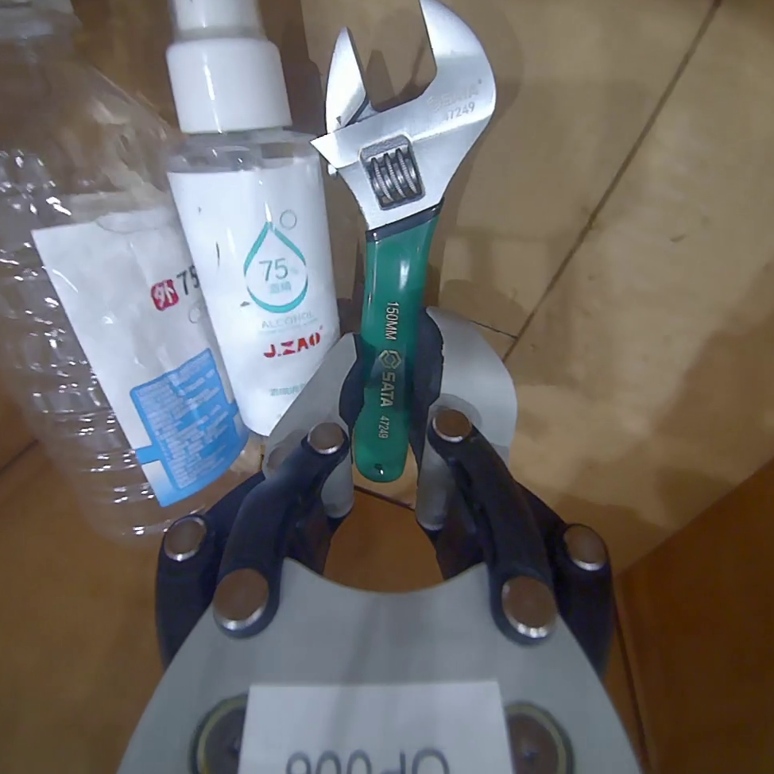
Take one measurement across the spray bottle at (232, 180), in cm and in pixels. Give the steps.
Real span ≈ 3.7 cm
Opposite edges: (174, 198), (317, 156)
Apparent span = √((317 - 174)² + (198 - 156)²) = 149 px
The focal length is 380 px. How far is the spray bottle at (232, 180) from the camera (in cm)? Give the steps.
Depth = focal length · real span / apparent span = 380 · 3.7 / 149 = 9.4 cm
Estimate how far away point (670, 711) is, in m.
0.135
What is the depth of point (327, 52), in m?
0.104
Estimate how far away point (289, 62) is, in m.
0.107
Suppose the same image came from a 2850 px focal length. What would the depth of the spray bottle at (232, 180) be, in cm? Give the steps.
Depth = focal length · real span / apparent span = 2850 · 3.7 / 149 = 70.8 cm
